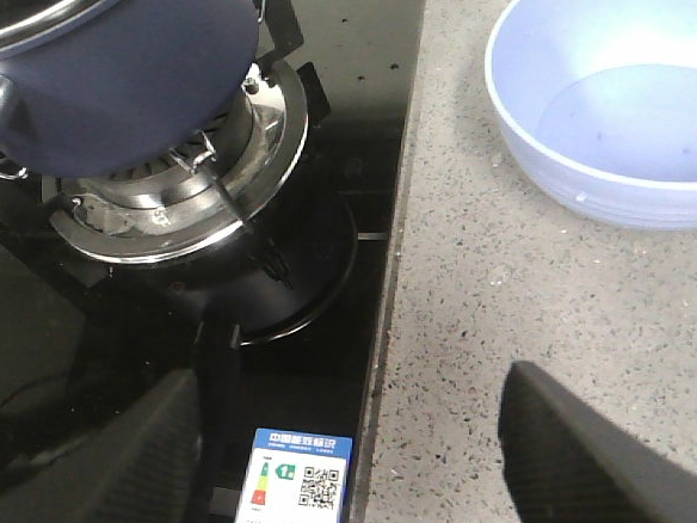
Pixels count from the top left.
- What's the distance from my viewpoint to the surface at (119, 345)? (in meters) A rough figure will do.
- About 0.31 metres.
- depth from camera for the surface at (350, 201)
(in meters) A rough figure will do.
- About 0.33 metres.
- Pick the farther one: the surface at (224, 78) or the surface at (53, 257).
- The surface at (53, 257).
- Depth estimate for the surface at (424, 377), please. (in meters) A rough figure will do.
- About 0.27 metres.
